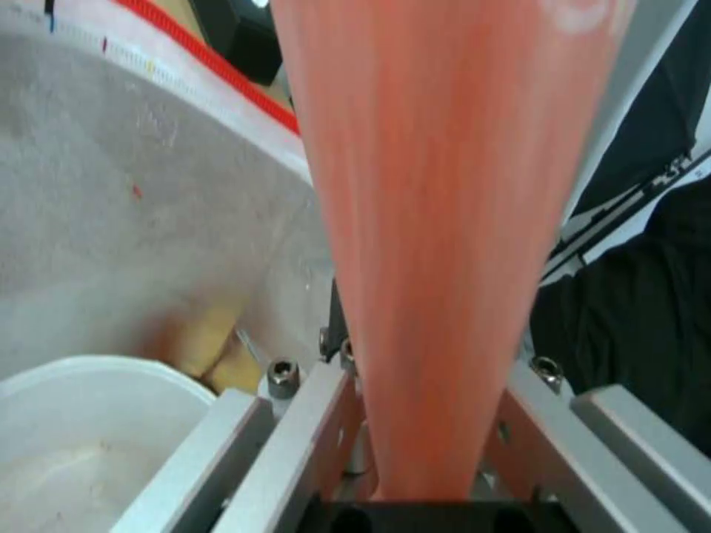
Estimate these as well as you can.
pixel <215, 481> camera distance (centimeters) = 6.7
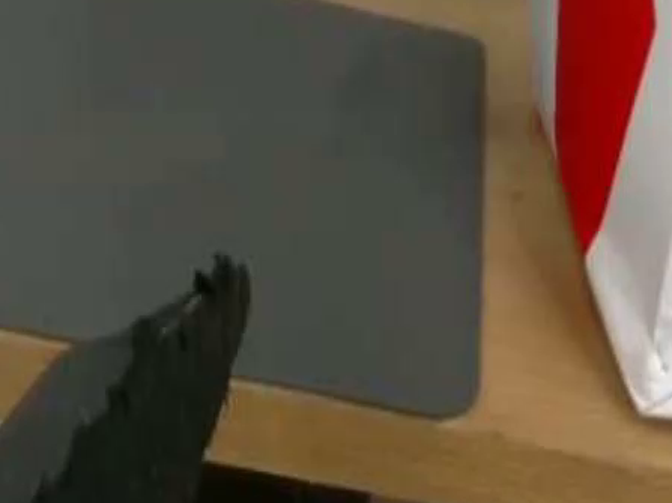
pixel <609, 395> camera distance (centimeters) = 21.8
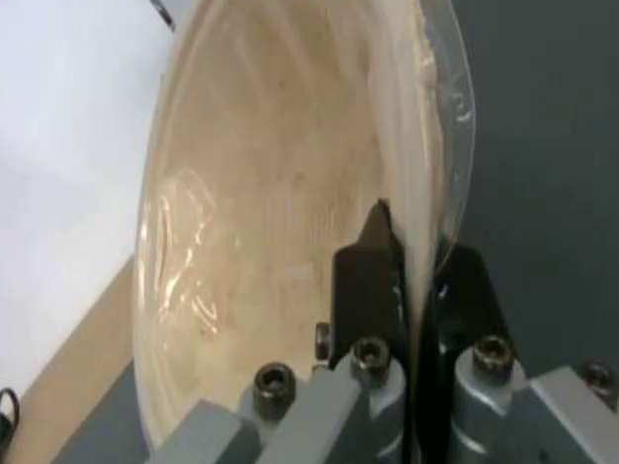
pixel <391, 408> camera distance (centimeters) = 8.9
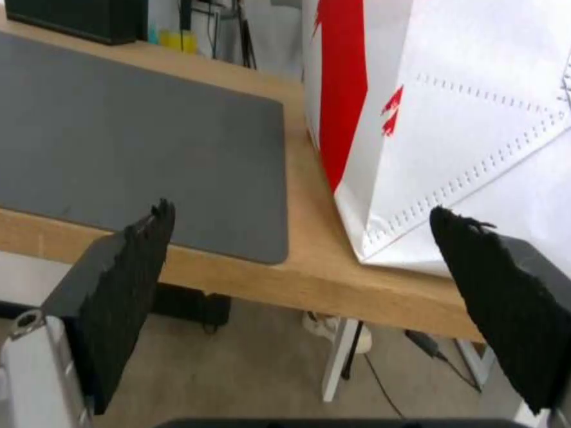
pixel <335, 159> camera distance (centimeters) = 23.9
